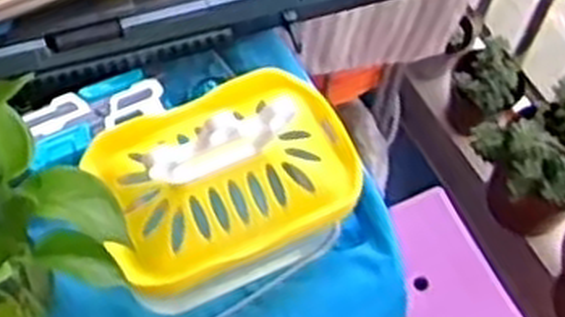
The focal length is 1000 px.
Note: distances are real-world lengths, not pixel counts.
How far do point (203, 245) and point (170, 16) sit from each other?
223mm

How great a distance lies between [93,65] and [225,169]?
0.601ft

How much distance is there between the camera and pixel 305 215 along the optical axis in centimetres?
67.1

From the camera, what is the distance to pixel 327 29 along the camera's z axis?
1084 mm

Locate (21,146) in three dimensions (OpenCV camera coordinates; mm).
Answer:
(-163, -7, 619)

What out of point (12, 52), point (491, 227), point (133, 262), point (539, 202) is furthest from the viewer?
point (491, 227)

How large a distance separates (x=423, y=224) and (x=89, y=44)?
0.83m

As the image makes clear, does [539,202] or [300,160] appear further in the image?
[539,202]

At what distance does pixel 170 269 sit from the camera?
0.65 m

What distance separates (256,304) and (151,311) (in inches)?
3.01

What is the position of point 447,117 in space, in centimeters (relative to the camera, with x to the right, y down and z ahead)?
(27.3, -6.9, 167.1)

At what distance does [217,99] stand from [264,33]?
0.12m

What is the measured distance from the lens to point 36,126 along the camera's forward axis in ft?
2.49

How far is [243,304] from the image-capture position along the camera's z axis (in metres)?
0.74

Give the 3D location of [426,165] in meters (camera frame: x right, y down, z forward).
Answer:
(0.242, 0.012, 1.703)

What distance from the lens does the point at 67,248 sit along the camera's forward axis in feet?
1.83

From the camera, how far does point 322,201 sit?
0.68m

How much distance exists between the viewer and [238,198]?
2.177ft

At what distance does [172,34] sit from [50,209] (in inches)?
9.80

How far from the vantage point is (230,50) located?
0.82 metres

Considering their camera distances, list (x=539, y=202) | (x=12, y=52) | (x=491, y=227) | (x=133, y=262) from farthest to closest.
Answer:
(x=491, y=227) → (x=539, y=202) → (x=12, y=52) → (x=133, y=262)

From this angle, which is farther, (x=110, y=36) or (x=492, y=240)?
(x=492, y=240)

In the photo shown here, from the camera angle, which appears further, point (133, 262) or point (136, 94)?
point (136, 94)
